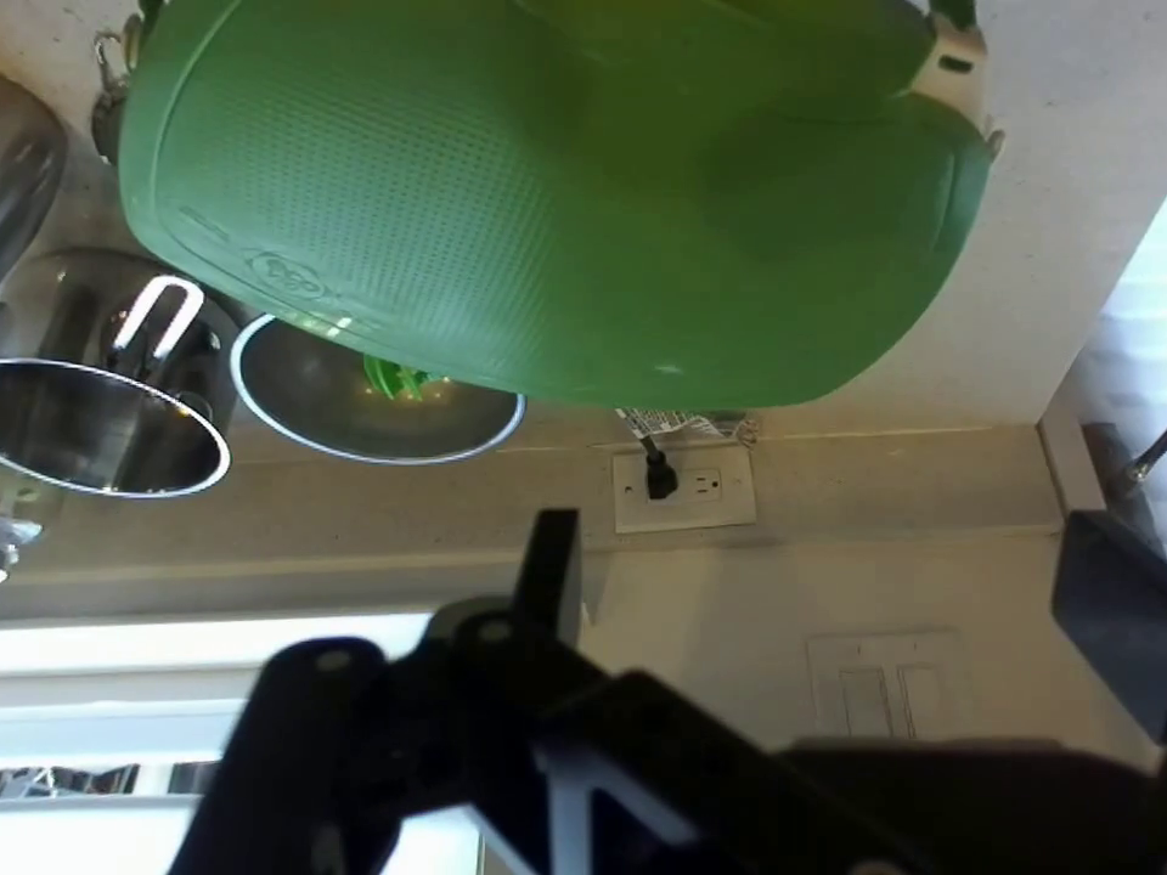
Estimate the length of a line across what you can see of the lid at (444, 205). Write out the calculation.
Real span ≈ 26.2 cm
Opposite edges: (123, 205), (980, 205)
Apparent span = 980 - 123 = 857 px
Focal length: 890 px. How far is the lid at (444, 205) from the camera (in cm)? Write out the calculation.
Distance = focal length * real span / apparent span = 890 * 26.2 / 857 = 27.2 cm
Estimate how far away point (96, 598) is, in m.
0.775
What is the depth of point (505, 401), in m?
0.669
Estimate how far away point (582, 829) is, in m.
0.099
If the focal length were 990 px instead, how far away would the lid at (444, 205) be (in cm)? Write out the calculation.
Distance = focal length * real span / apparent span = 990 * 26.2 / 857 = 30.3 cm
